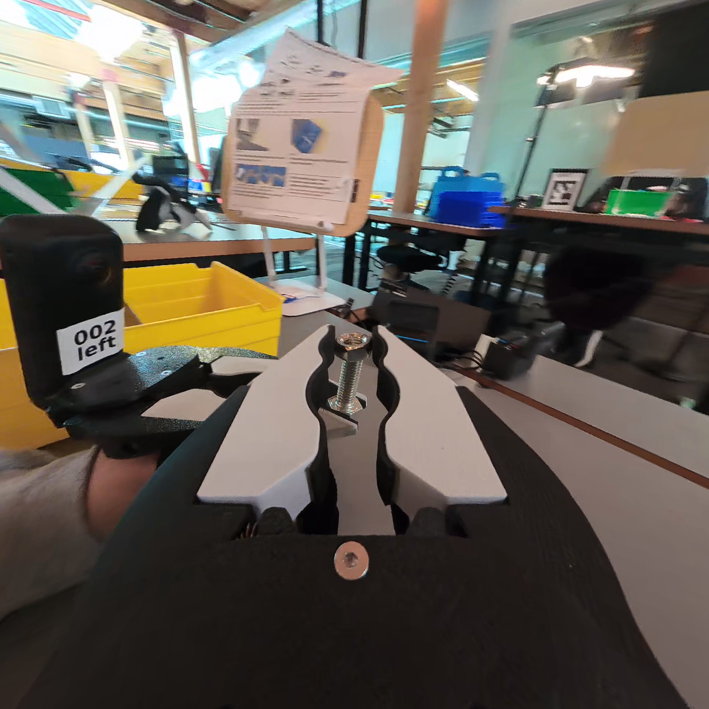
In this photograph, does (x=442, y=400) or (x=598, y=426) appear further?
(x=598, y=426)

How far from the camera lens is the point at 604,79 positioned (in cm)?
113.0

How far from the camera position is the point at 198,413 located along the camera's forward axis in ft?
0.464

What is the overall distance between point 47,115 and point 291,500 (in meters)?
7.206

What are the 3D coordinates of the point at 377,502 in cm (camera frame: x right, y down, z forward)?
(1.9, 12.4, 24.9)

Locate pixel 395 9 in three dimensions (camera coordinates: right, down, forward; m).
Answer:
(0.480, -4.063, 3.499)

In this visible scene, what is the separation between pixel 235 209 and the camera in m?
0.638

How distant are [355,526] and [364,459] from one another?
6.7 cm

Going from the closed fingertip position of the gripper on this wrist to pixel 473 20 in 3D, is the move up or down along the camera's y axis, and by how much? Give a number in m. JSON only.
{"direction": "up", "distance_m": 3.406}

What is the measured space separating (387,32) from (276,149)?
15.415ft

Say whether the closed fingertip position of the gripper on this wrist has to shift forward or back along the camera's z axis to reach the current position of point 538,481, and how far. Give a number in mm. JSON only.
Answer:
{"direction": "back", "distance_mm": 87}

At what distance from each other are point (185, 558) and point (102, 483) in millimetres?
149

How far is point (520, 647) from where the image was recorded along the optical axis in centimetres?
4.1

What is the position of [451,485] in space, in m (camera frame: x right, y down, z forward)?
(0.022, 0.029, 0.066)

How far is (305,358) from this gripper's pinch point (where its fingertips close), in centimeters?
5.0

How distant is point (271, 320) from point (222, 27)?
7.286 metres

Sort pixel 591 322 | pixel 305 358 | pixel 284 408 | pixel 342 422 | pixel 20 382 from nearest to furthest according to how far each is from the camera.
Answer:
pixel 284 408, pixel 305 358, pixel 342 422, pixel 20 382, pixel 591 322

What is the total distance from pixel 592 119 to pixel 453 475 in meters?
4.085

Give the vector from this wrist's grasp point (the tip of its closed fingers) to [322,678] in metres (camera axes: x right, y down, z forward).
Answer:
(-0.004, 0.055, -0.115)

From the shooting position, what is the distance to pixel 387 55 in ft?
12.194

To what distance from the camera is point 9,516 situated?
0.151m

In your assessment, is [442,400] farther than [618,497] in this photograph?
No

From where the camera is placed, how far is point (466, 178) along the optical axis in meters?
1.866

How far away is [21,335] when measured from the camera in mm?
149

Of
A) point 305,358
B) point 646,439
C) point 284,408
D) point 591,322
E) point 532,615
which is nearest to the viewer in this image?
point 532,615

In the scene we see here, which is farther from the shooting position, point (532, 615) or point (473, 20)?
point (473, 20)

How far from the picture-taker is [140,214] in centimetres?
65.1
